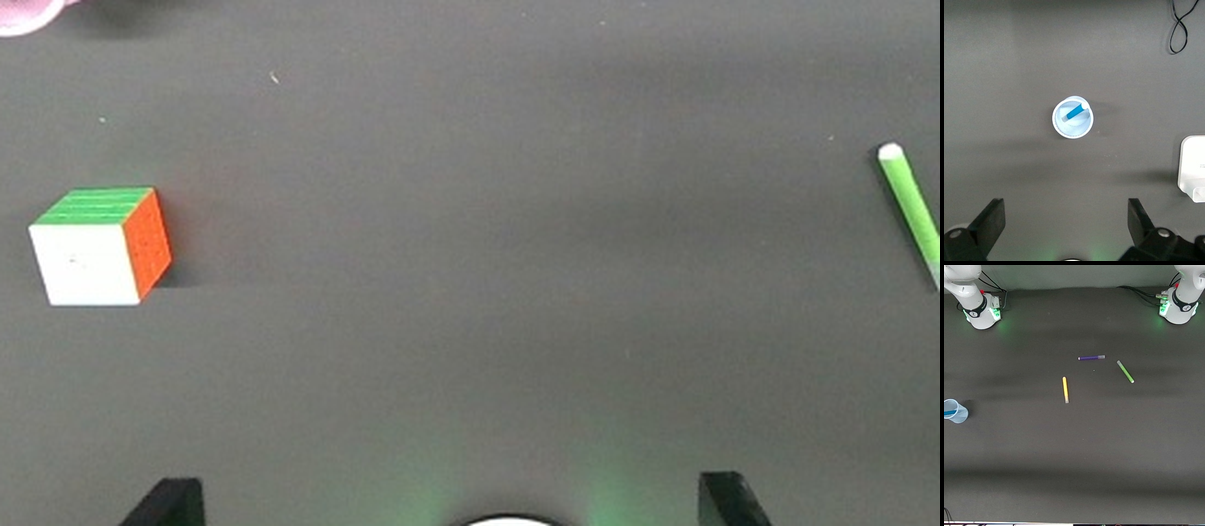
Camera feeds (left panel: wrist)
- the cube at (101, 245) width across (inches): 3.4
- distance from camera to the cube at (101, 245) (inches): 21.4
